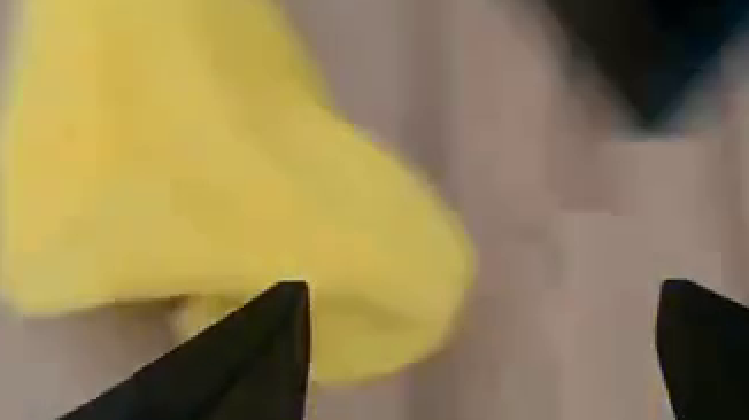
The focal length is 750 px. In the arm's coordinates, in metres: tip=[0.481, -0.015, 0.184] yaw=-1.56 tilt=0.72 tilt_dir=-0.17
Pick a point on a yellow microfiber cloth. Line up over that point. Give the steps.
Yellow microfiber cloth: at (189, 187)
Going straight down, the gripper lands at: (384, 406)
Offset right in the picture ≈ -0.073 m
Offset up in the picture ≈ 0.074 m
Picture right, in the arm's axes = (cos(yaw), sin(yaw)) = (cos(-1.56), sin(-1.56)) = (0.011, -1.000)
Picture up, in the arm's axes = (-sin(yaw), cos(yaw)) = (1.000, 0.011)
Move = offset right × picture right + offset up × picture up = -0.073 × (0.011, -1.000) + 0.074 × (1.000, 0.011) = (0.073, 0.074) m
Target = tip + move = (0.481, -0.015) + (0.073, 0.074) = (0.554, 0.059) m
Distance to move = √(0.073² + 0.074²) = 0.104 m
Already lined up (within 0.02 m)? 0.104 ≥ 0.02, so no
